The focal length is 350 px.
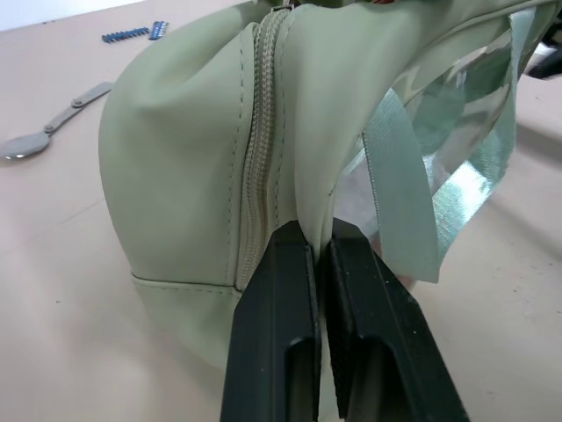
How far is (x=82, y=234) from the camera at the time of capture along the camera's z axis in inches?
8.93

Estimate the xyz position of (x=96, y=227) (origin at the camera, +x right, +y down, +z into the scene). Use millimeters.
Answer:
(-125, 11, 232)

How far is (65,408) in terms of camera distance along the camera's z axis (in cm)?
15.7

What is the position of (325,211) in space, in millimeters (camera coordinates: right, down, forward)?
(10, 0, 78)

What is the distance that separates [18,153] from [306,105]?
28.8 cm

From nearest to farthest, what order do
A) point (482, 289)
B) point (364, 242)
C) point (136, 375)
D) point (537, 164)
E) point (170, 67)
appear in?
point (364, 242) < point (170, 67) < point (136, 375) < point (482, 289) < point (537, 164)

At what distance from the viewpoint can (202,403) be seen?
0.535 feet

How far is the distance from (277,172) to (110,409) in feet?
0.466

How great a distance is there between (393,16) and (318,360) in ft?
0.282

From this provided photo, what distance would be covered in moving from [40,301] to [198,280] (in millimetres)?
130

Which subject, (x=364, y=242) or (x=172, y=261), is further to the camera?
(x=172, y=261)

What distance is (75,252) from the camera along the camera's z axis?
21.6 centimetres

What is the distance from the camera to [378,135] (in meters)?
0.100

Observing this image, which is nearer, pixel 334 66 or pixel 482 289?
pixel 334 66

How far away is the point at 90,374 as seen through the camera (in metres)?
0.169

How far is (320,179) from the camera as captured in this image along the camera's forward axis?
78 millimetres

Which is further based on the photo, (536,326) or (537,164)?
(537,164)

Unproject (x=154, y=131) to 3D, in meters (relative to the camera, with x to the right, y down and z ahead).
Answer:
(-0.037, -0.023, 0.100)

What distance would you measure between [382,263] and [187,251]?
0.070 metres

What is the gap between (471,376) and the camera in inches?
7.02

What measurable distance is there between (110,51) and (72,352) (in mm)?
392

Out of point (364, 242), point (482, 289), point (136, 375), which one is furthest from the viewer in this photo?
point (482, 289)

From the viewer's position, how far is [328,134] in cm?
7.8
